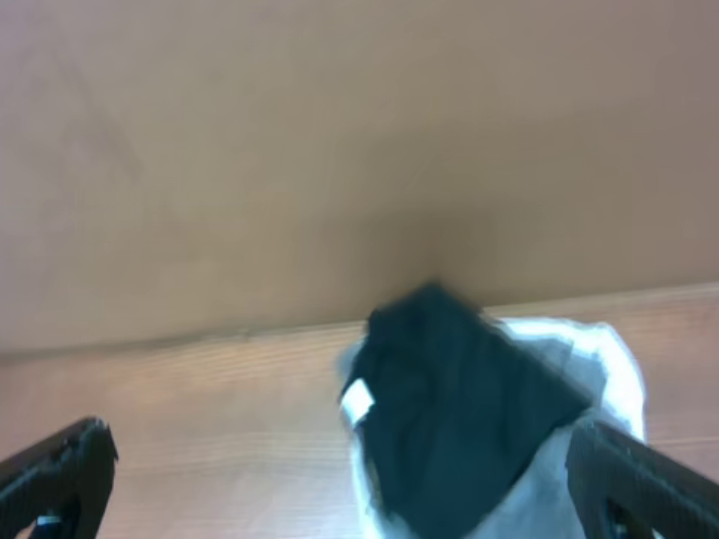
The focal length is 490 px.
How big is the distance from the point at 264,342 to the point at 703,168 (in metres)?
0.509

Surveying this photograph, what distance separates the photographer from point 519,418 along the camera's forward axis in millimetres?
424

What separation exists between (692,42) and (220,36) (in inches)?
13.06

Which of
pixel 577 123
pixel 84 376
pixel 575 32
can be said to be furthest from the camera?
pixel 84 376

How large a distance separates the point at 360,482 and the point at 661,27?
479mm

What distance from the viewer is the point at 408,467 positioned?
16.15 inches

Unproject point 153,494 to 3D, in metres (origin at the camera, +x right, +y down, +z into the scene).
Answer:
(-0.231, 0.252, 0.532)

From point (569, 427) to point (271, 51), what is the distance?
390 mm

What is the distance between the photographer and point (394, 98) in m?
0.371

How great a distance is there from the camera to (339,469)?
0.526m

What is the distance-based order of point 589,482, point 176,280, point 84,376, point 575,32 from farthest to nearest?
point 84,376, point 176,280, point 575,32, point 589,482

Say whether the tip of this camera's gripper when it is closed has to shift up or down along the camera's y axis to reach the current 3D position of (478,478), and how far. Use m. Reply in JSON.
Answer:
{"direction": "down", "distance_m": 0.137}

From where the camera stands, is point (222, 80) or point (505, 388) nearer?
point (222, 80)

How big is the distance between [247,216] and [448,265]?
0.232 m

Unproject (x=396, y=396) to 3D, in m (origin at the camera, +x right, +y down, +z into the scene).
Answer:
(0.033, 0.114, 0.441)

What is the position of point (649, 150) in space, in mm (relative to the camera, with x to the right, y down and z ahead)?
(254, -105, 433)

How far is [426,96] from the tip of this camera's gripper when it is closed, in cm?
32.8

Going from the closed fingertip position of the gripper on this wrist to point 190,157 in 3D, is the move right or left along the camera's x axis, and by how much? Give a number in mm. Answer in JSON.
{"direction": "left", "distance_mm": 138}

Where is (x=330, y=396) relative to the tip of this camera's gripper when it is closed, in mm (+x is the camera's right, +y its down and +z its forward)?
(-31, 116, 482)

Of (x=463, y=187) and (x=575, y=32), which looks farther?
(x=463, y=187)

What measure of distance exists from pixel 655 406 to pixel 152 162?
557 millimetres

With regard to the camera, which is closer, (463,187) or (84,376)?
(463,187)

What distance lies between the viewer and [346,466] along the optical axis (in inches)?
20.78

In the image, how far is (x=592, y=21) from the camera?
1.096 feet

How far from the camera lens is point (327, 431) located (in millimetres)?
552

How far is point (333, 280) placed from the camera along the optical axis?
0.565m

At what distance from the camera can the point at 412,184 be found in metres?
0.448
